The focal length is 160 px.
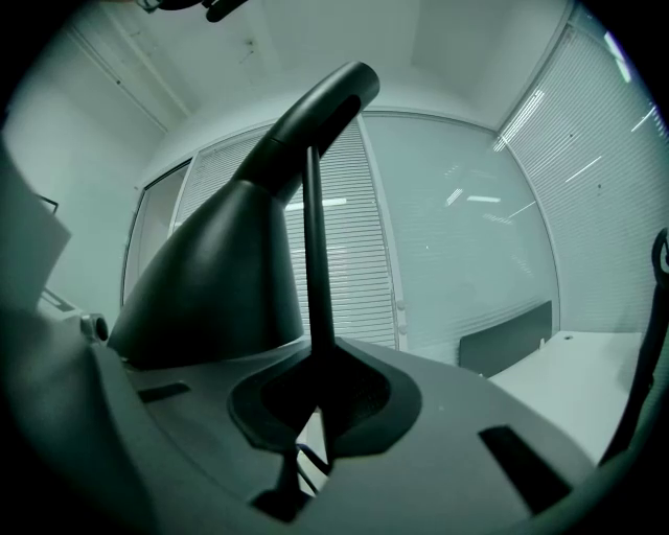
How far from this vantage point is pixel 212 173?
797 millimetres

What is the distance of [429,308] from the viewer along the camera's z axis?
0.553m

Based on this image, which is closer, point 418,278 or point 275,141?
point 275,141

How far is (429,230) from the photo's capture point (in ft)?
2.011

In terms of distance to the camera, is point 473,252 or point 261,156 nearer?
point 261,156

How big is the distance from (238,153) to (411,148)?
1062mm

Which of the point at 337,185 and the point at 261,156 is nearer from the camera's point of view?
the point at 261,156

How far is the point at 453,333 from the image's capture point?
0.521 metres

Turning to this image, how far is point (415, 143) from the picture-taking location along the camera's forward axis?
0.714m

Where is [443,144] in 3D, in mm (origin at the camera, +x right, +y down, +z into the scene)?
(658, -730, 701)

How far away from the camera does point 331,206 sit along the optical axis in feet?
2.222

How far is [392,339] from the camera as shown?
1.831 feet

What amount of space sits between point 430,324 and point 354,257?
15.83 inches

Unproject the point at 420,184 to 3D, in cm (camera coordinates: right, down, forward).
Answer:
(41.4, -39.0, 65.9)

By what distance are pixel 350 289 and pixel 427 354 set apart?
1.320 feet

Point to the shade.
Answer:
(209, 282)

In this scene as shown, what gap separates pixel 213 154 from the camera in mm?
844

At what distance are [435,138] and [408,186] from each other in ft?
1.621
